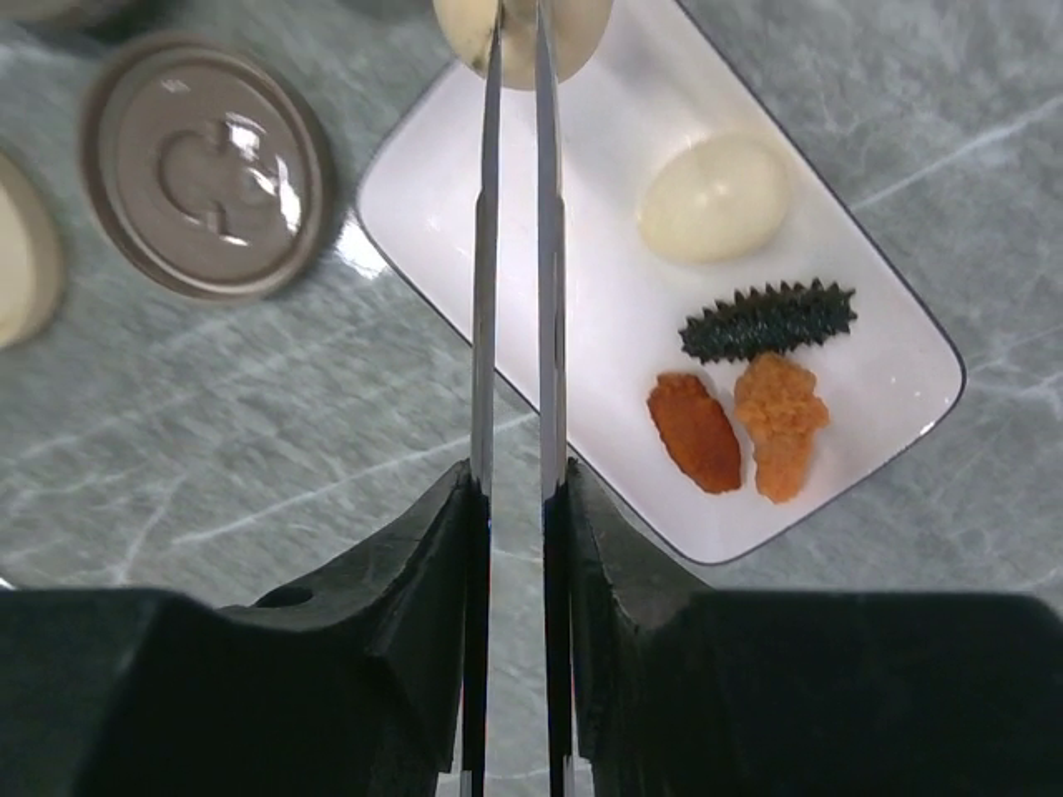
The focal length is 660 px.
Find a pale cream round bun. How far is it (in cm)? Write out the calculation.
Location: (718, 203)
Edges: (638, 219), (790, 181)
Size in the image = √((790 − 638)² + (219 − 181)²) = 157 px
Actual size ≈ 6.3 cm
Distance from the camera = focal length × actual size / size in the image = 660 × 6.3 / 157 = 26.5 cm
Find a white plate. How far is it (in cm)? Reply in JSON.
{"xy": [658, 90], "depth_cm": 26.4}
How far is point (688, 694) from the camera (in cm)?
3.9
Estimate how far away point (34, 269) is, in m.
0.32
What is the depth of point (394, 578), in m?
0.08
